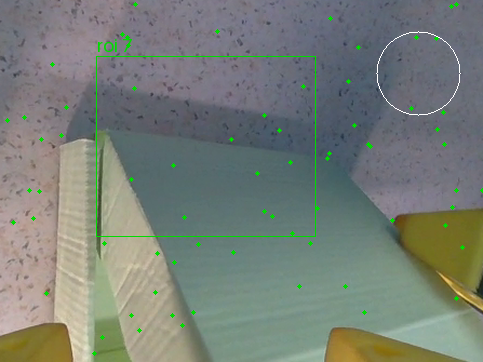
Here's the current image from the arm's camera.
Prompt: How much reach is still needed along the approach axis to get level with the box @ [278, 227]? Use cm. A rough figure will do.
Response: About 7 cm along the axis.

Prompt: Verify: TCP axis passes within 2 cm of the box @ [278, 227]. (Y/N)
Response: N

